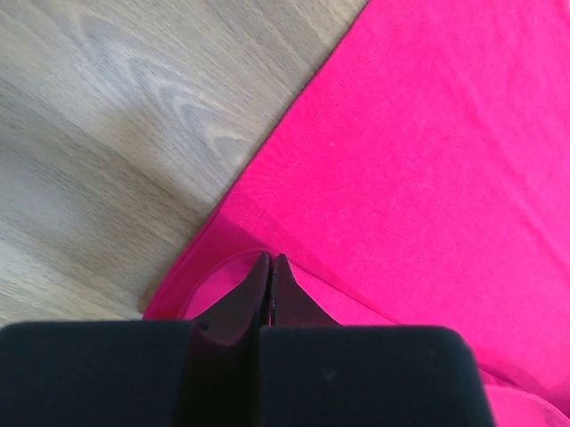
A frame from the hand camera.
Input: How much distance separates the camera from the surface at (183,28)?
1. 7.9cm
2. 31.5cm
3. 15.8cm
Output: 3
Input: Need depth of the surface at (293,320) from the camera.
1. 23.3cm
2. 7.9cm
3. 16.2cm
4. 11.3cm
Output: 2
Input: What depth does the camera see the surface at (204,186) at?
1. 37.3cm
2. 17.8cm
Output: 2
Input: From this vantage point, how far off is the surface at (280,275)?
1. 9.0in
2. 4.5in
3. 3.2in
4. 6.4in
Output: 2
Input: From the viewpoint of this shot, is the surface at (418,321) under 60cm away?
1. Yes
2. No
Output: 1
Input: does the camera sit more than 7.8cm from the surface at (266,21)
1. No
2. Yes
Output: 2
